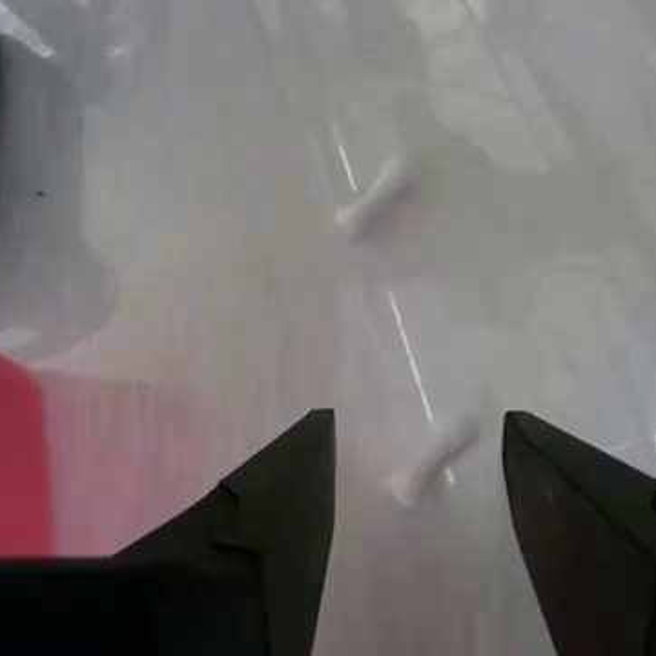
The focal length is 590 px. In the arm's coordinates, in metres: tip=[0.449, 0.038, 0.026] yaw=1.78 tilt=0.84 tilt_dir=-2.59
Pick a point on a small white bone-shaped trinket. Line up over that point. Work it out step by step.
Small white bone-shaped trinket: at (430, 461)
Where the gripper would land: (453, 463)
Gap right in the picture ≈ -0.005 m
Gap up in the picture ≈ 0.001 m
Picture right, in the arm's axes = (cos(yaw), sin(yaw)) = (cos(1.78), sin(1.78)) = (-0.208, 0.978)
Picture up, in the arm's axes = (-sin(yaw), cos(yaw)) = (-0.978, -0.208)
Move = gap right × picture right + gap up × picture up = -0.005 × (-0.208, 0.978) + 0.001 × (-0.978, -0.208) = (0.000, -0.005) m
Goal = tip + move = (0.449, 0.038) + (0.000, -0.005) = (0.449, 0.033) m
Length of the move = √(0.000² + (-0.005)²) = 0.005 m
Lined up already (within 0.02 m)? 0.005 < 0.02, so yes
